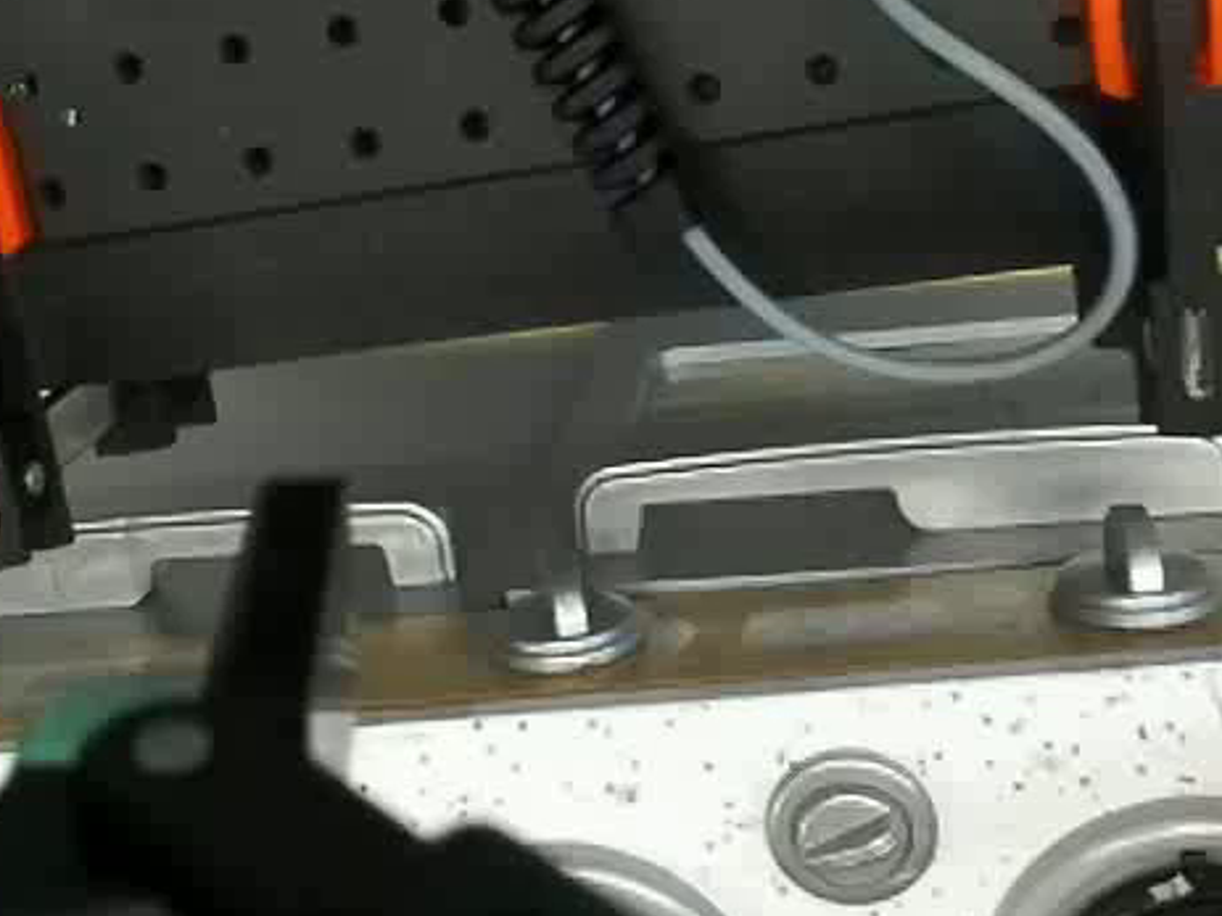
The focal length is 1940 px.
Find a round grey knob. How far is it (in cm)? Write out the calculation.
Location: (851, 822)
Opposite edges: (769, 828), (935, 828)
Size in the image = 935 - 769 = 166 px
True size ≈ 5.2 cm
Depth = focal length * true size / size in the image = 1940 * 5.2 / 166 = 60.8 cm
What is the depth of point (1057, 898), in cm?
60.3
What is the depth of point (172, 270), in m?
0.457
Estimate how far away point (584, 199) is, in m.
0.438
